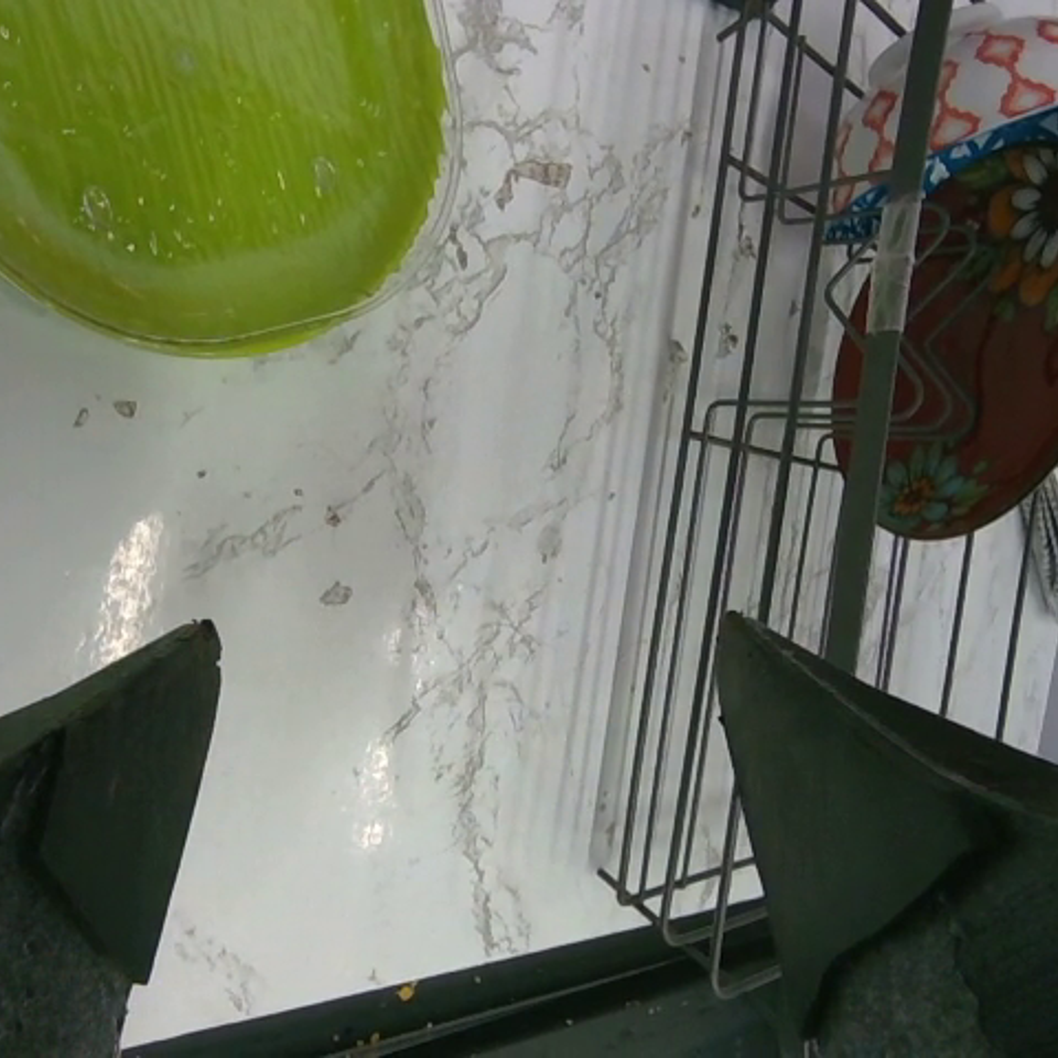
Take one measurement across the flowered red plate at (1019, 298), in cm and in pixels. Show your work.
Real size: about 14.4 cm
Opposite edges: (983, 526), (1043, 145)
Size in the image = sqrt((1043 - 983)^2 + (526 - 145)^2) = 386 px
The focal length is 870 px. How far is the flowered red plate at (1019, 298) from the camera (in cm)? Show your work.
Depth = focal length * real size / size in the image = 870 * 14.4 / 386 = 32.5 cm
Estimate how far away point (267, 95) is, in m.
0.24
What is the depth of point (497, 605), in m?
0.32
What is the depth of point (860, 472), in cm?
25.0
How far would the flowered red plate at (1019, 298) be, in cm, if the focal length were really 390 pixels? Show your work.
Depth = focal length * real size / size in the image = 390 * 14.4 / 386 = 14.5 cm
